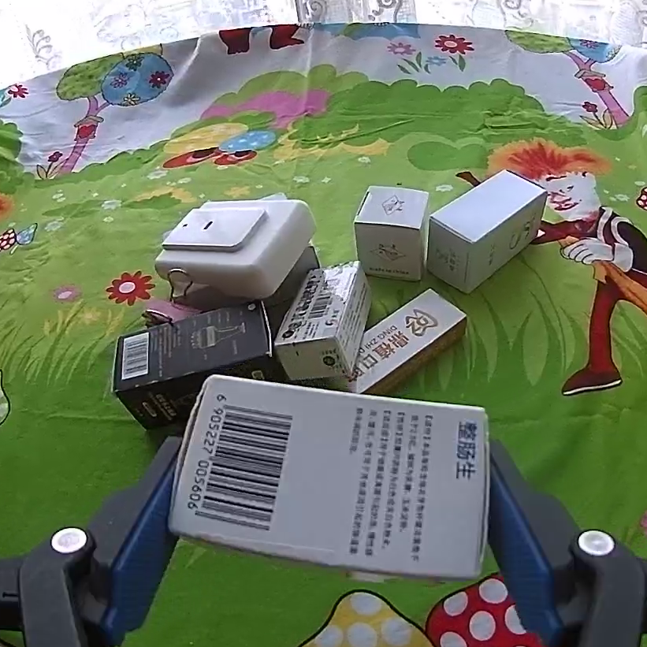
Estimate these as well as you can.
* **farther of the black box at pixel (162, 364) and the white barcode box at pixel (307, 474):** black box
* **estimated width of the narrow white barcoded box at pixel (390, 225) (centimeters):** 4.2
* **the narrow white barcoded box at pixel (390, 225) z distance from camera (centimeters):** 27.5
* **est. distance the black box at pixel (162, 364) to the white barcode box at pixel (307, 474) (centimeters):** 15.2
